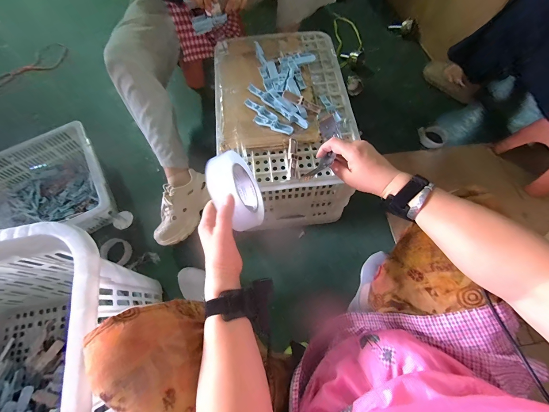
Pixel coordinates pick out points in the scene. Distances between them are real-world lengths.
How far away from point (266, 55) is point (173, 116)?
0.345 metres

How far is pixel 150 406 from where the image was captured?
0.908 feet

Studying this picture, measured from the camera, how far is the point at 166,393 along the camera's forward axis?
11.09 inches

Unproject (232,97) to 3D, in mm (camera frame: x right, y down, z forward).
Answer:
(-108, -283, 642)

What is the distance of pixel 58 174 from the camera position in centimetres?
87.8

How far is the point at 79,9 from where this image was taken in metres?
1.263

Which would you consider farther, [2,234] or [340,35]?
[340,35]

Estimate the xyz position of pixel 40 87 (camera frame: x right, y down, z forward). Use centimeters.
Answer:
(-104.1, -52.8, 110.1)

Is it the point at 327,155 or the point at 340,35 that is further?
the point at 340,35

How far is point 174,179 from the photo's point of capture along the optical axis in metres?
0.752

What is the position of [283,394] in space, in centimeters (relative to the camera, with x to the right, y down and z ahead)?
(1.3, 27.1, 35.5)

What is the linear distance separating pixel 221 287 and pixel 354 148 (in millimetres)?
275

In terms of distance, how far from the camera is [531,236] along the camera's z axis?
11.01 inches

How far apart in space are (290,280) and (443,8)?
141.6 centimetres

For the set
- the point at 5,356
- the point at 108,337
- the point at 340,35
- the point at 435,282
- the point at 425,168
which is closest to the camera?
the point at 108,337

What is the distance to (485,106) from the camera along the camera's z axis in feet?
3.322

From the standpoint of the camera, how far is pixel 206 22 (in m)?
0.732

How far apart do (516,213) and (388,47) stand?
38.41 inches

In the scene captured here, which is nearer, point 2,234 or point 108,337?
point 108,337

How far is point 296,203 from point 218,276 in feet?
1.594

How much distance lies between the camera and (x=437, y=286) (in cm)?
37.2

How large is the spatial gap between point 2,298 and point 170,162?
21.46 inches

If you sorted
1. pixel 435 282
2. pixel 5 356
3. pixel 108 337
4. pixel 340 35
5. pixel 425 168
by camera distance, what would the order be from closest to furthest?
pixel 108 337
pixel 435 282
pixel 5 356
pixel 425 168
pixel 340 35
